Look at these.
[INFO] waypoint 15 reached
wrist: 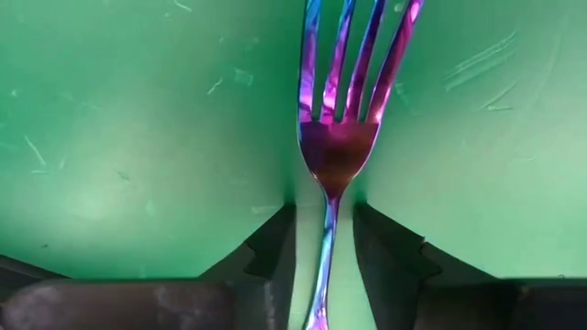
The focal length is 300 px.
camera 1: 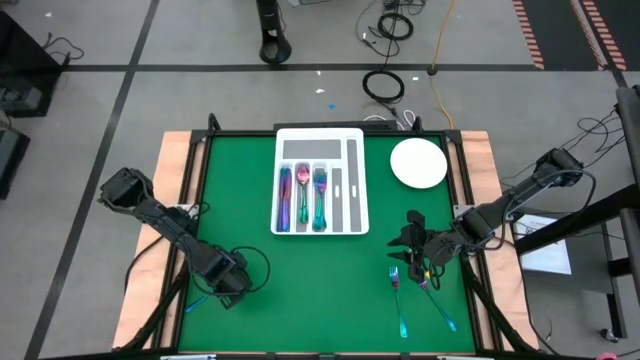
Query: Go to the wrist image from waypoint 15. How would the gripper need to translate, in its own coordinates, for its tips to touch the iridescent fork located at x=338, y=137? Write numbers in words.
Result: Right by zero centimetres, up by three centimetres and back by one centimetre
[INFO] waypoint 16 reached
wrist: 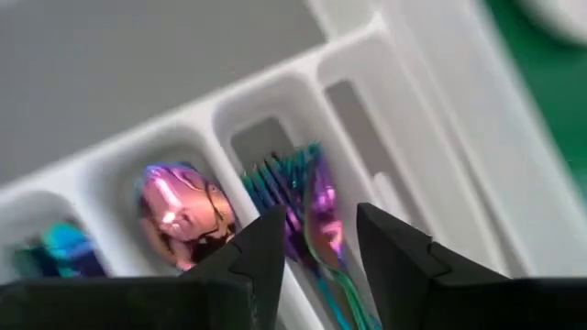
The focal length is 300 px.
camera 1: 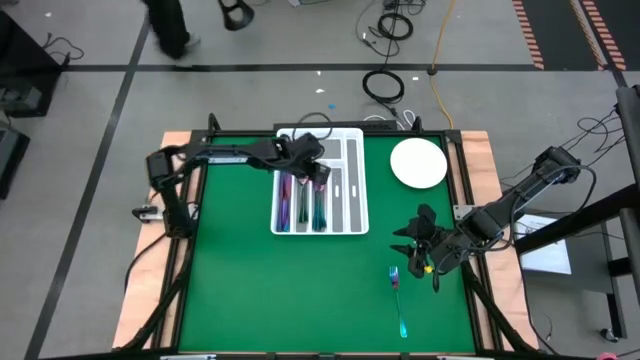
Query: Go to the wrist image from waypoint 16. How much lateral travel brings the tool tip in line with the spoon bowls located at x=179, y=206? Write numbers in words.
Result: Left by seven centimetres
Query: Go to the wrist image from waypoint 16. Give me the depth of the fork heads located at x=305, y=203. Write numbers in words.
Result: Sixteen centimetres
